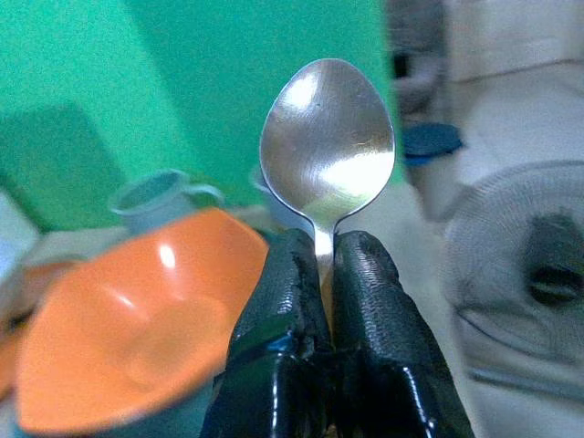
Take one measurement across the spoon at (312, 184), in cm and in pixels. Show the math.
Physical size ~ 3.6 cm
Edges: (260, 164), (366, 205)
Size in pixels = sqrt((366 - 260)**2 + (205 - 164)**2) = 114 px
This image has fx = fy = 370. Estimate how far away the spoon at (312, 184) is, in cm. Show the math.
Depth = focal length * physical size / size in pixels = 370 * 3.6 / 114 = 11.7 cm
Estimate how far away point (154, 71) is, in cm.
37.7
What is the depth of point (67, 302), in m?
0.284
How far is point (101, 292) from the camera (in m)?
0.304
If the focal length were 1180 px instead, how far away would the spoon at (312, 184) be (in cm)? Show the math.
Depth = focal length * physical size / size in pixels = 1180 * 3.6 / 114 = 37.3 cm
